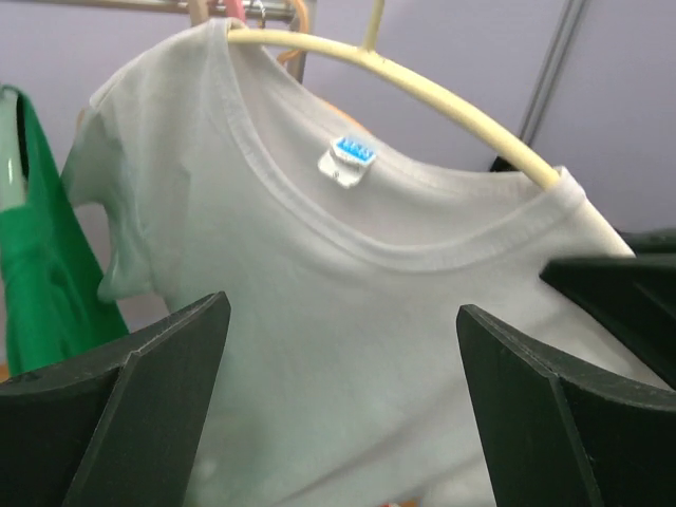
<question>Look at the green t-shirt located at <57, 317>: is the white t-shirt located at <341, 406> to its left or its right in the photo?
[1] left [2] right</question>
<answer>2</answer>
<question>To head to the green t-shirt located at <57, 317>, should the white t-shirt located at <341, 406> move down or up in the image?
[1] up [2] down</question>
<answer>1</answer>
